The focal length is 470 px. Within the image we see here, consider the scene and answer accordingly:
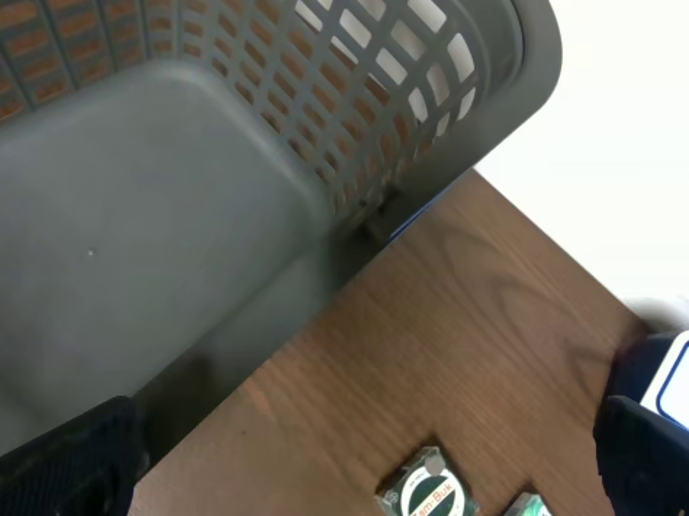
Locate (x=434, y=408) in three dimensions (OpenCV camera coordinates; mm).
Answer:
(84, 139, 434)

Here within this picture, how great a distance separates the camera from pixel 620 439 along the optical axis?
82 millimetres

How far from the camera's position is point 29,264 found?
13.32 inches

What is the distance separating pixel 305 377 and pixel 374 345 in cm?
7.2

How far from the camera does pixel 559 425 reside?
0.465m

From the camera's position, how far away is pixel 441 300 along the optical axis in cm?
47.4

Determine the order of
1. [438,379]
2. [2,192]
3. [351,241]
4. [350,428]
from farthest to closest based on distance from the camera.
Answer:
1. [438,379]
2. [350,428]
3. [2,192]
4. [351,241]

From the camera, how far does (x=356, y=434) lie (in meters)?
0.405

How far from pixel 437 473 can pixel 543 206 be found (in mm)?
314

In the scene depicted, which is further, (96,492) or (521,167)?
(521,167)

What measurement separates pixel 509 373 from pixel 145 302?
34.5 centimetres

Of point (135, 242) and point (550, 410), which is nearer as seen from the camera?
point (135, 242)

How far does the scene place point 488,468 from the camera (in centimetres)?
42.8

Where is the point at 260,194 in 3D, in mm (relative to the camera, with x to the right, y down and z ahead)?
(-72, -55, 413)

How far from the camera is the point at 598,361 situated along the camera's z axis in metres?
0.505

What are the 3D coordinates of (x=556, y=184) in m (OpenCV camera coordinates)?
(0.228, -0.079, 0.496)

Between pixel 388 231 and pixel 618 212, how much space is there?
1.365 ft

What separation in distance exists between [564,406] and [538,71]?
38.6 cm

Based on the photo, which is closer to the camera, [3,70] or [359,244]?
[359,244]

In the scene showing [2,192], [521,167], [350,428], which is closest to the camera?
[2,192]

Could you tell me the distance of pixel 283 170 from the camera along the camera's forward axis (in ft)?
1.393

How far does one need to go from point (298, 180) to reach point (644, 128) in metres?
0.307

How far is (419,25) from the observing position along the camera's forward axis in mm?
265
